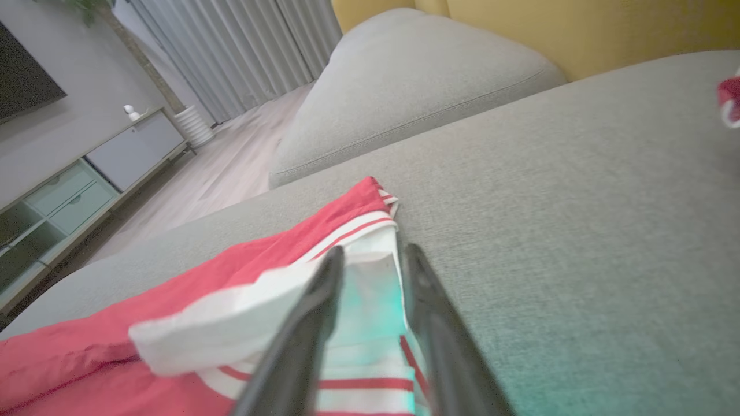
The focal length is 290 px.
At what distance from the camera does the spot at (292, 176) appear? 51.9 cm, roughly.
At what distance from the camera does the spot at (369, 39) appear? 112.7 cm, roughly.
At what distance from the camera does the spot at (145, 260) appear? 34.1 cm, roughly.
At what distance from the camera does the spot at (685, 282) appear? 10.9 cm, roughly.
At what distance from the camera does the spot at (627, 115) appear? 20.1 cm, roughly.
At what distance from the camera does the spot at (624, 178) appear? 15.7 cm, roughly.
